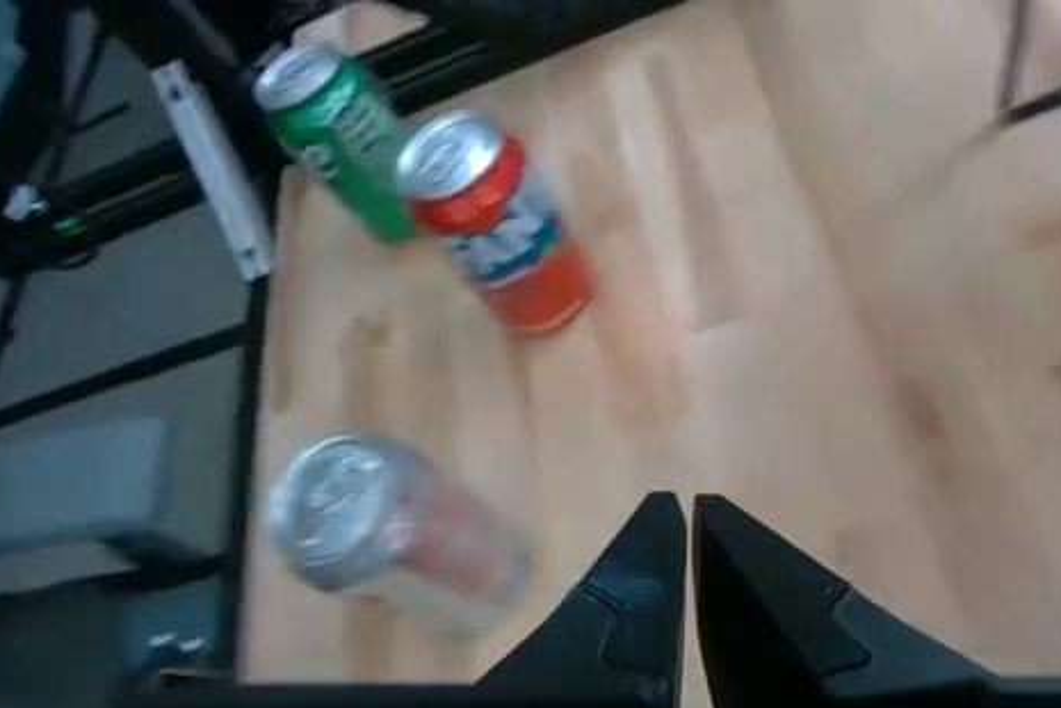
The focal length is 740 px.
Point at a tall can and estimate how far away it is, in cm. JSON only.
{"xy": [480, 197], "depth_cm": 34.0}
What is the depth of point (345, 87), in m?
0.42
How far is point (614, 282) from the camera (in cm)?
44.1
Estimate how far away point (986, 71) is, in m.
0.43
